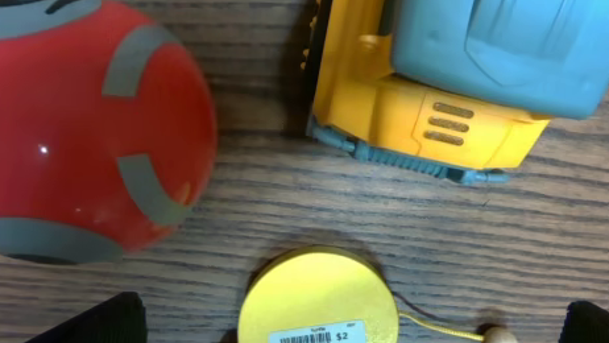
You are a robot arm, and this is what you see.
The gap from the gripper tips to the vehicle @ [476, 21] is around 6.6 centimeters.
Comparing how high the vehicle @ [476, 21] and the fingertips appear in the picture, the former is higher.
